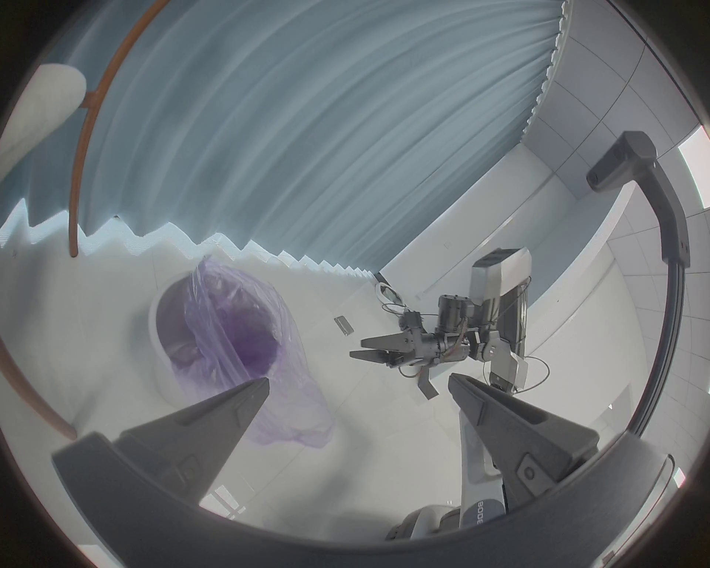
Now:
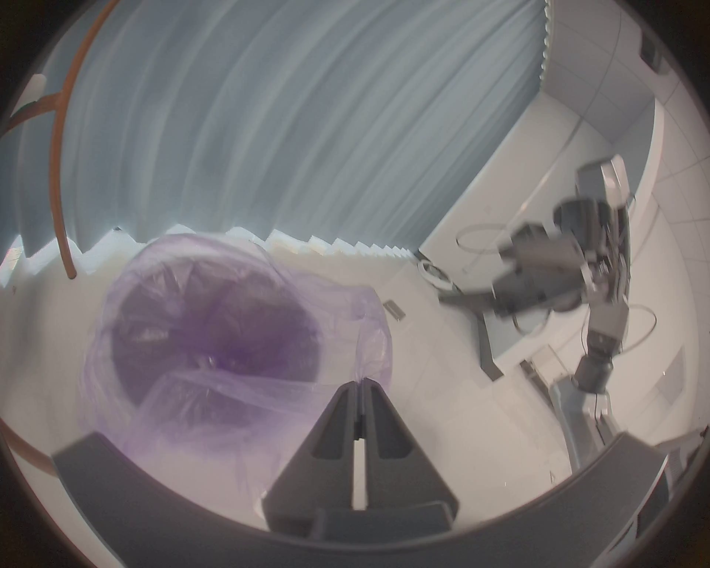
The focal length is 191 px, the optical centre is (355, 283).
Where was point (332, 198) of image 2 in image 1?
[305, 221]
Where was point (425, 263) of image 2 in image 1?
[383, 285]
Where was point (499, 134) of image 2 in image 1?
[470, 180]
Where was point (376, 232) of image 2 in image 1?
[340, 253]
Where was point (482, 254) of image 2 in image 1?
[436, 283]
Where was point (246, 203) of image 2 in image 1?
[230, 215]
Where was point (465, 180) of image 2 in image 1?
[431, 217]
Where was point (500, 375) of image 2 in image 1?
[435, 395]
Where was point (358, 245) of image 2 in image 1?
[323, 263]
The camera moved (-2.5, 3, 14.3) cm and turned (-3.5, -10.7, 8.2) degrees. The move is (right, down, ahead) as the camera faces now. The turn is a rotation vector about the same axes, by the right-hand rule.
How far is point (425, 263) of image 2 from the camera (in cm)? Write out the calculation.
Same point in image 1: (383, 285)
Lens distortion: small
Corrected for the turn = (383, 285) rotated by (3.5, 10.7, -8.2) degrees = (420, 266)
Shift in x = 420 - 425 = -5 px, too small to triangulate
Depth by eye ~ 194.9 cm
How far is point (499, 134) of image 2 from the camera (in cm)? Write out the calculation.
Same point in image 1: (470, 180)
Lens distortion: too large to triangulate
Depth by eye ~ 121.8 cm
